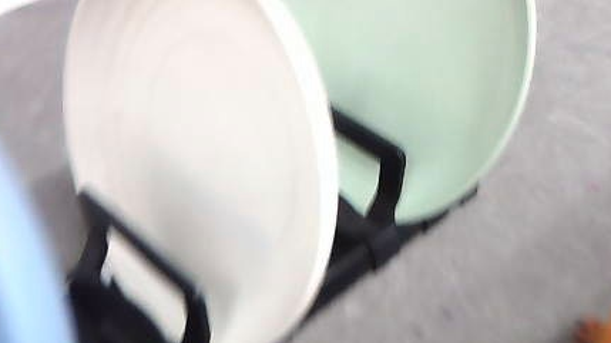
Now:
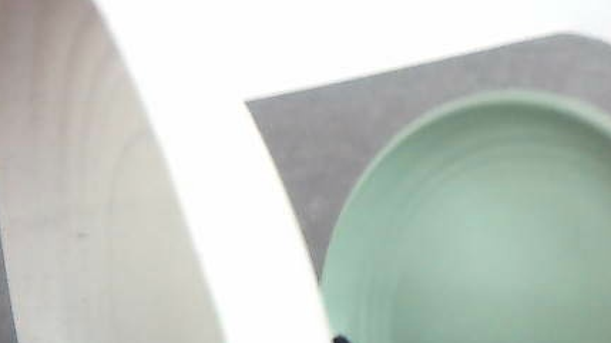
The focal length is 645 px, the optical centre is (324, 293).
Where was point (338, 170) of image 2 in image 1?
out of view
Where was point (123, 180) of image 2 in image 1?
out of view
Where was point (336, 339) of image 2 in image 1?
hidden
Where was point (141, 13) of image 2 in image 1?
out of view
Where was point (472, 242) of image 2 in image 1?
out of view
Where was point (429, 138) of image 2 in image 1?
out of view
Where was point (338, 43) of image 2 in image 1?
out of view
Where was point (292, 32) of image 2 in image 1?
out of view
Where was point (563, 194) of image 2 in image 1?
out of view
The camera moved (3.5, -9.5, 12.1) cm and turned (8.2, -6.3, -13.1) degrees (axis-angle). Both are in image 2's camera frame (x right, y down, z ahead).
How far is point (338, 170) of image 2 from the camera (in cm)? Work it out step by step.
In image 1: out of view, so can't triangulate
Estimated depth ~ 57.2 cm
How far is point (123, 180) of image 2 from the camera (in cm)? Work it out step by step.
In image 1: out of view, so can't triangulate
Estimated depth ~ 17.8 cm
